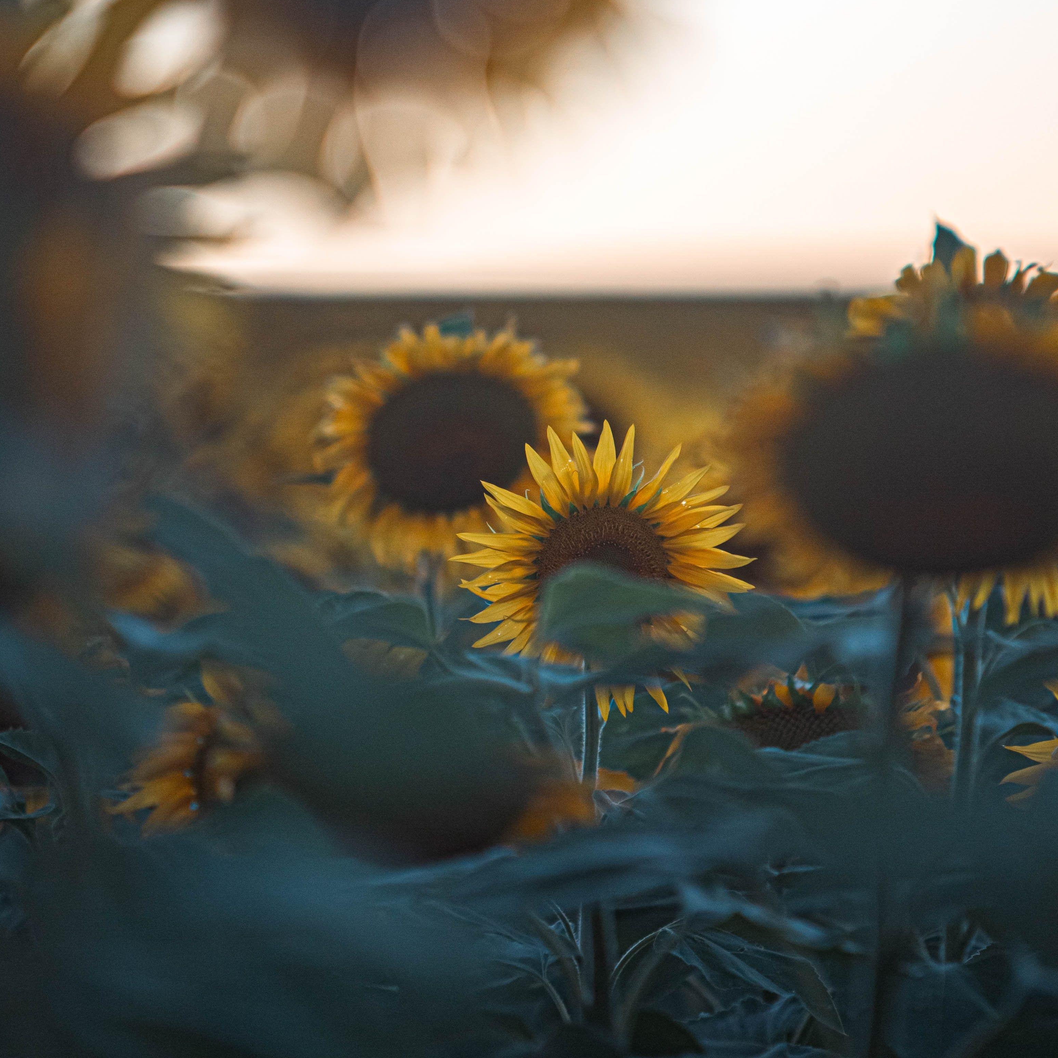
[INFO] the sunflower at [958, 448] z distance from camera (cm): 86
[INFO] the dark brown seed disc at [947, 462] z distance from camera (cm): 86
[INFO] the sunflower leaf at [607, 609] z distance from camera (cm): 88
